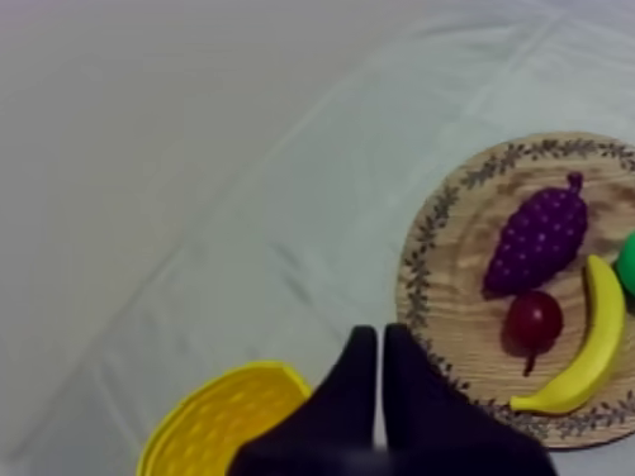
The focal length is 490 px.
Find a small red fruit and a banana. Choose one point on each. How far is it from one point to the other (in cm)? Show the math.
Small red fruit: pixel (532, 324), depth ~ 39.1 cm
Banana: pixel (568, 390), depth ~ 36.0 cm
Gap in the image plane ~ 5.6 cm
Depth gap = 39.1 - 36.0 = 3.1 cm
Total distance = sqrt(gap in the image plane**2 + depth gap**2) = sqrt(5.6**2 + 3.1**2) = 6.4 cm
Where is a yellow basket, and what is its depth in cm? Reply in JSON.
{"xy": [255, 395], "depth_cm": 42.2}
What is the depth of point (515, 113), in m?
0.558
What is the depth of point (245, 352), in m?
0.520
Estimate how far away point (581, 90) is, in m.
0.542
